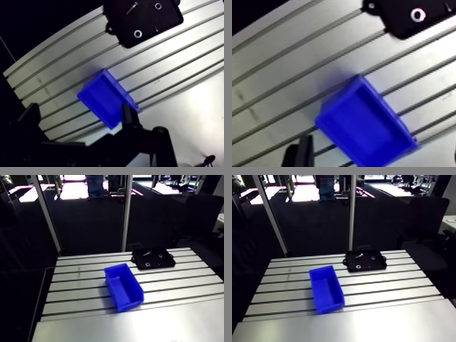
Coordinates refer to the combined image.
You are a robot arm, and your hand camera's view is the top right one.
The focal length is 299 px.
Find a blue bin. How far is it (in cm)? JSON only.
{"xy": [365, 136], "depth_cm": 56.1}
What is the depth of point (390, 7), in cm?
47.2
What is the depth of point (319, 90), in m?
0.533
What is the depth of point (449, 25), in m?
0.481
